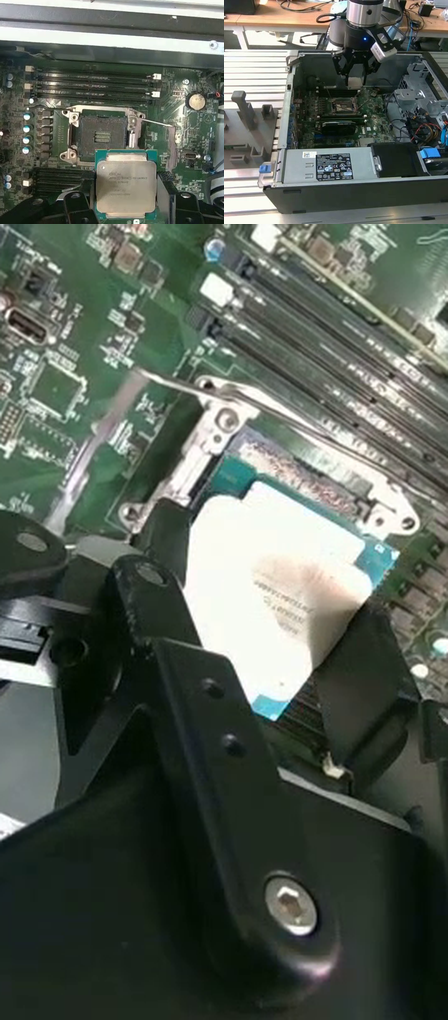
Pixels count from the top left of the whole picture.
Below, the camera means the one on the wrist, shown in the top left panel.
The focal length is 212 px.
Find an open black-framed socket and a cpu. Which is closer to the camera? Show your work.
Open black-framed socket: at (102, 137), depth ~ 26.3 cm
Cpu: at (125, 183), depth ~ 14.6 cm
Depths: 14.6 < 26.3
Closer to the camera: cpu
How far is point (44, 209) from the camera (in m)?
0.096
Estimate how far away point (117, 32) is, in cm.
11.1
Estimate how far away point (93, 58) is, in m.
0.241
